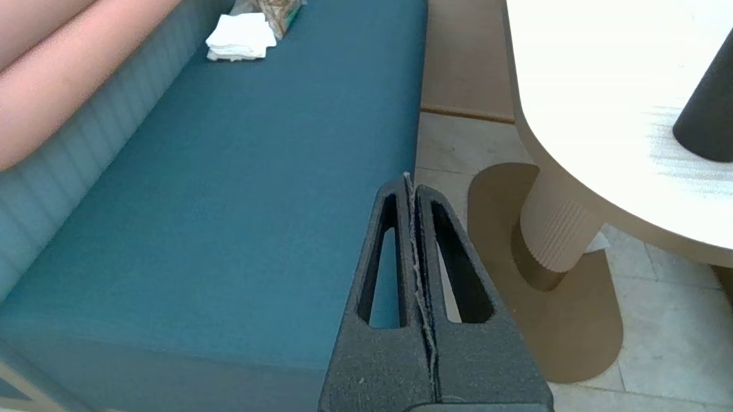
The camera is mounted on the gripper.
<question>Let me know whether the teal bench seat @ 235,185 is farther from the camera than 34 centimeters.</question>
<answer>yes</answer>
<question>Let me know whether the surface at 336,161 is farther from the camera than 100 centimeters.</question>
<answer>no</answer>
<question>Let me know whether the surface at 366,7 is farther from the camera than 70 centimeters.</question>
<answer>yes</answer>
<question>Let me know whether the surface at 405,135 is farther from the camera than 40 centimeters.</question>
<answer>yes</answer>
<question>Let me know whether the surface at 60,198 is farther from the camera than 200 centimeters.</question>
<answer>no</answer>
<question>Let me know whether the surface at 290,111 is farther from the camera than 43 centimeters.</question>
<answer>yes</answer>
